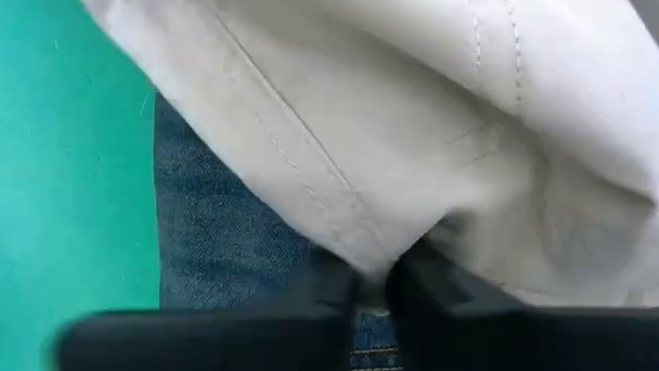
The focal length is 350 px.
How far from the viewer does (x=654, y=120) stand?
8.9 centimetres

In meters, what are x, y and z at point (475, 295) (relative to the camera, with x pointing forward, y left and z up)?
(0.063, -0.026, -0.020)

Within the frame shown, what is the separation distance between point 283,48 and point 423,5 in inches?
1.36

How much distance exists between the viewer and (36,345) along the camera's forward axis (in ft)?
0.752

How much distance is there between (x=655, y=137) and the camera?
89 millimetres

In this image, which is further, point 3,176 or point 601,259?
point 3,176

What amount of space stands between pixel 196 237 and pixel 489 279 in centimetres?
10.3

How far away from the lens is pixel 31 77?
211mm

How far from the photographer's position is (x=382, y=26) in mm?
84

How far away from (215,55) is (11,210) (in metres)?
0.220

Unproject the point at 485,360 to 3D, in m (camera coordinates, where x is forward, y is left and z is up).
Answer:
(0.051, -0.023, -0.026)

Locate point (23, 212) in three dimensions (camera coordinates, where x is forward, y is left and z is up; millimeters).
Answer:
(220, 192, -17)

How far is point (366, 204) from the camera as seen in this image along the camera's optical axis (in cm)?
8.6

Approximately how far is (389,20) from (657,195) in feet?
0.271

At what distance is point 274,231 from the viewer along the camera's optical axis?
0.444 feet

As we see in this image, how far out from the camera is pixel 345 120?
0.286 ft

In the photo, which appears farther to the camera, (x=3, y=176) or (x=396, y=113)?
(x=3, y=176)

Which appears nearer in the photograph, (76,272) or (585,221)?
(585,221)

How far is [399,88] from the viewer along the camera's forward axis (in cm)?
8.9
